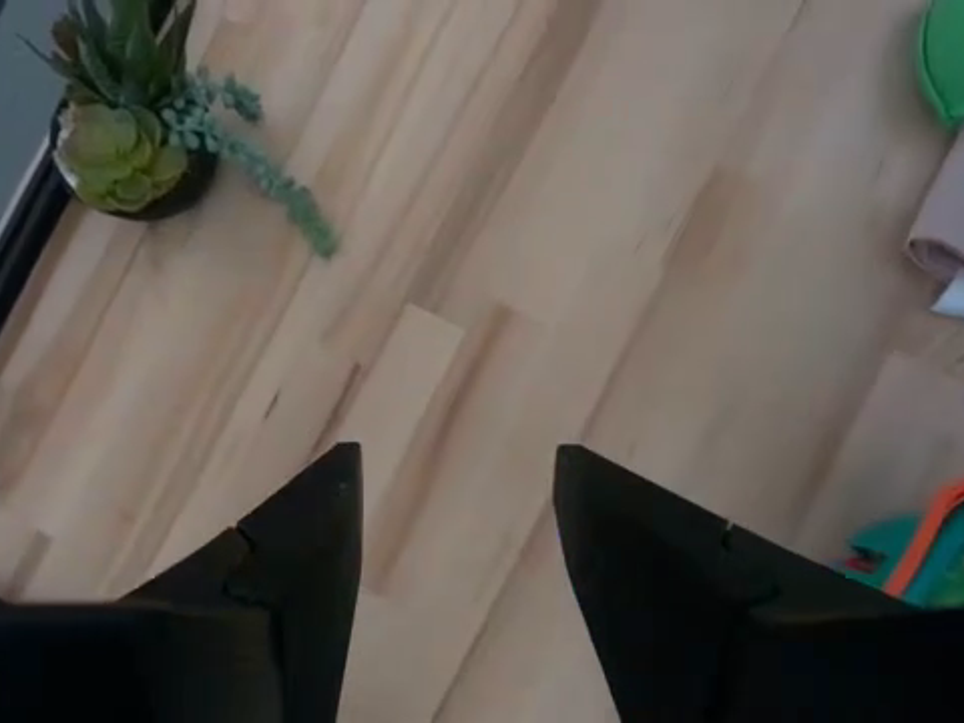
[request] sideways move needed to align with the leafy plant at x=121, y=163?
A. left by 17.2 cm B. right by 17.2 cm
[reply] A
[request] In the direction the fingers point, how far is the leafy plant at x=121, y=163 ahead of the jaws?
A. 127.9 cm B. 29.4 cm C. 14.1 cm D. 61.3 cm
[reply] B
[request] From what the wrist cam shows, up or down to be dead-on the leafy plant at x=121, y=163?
A. down B. up
[reply] B
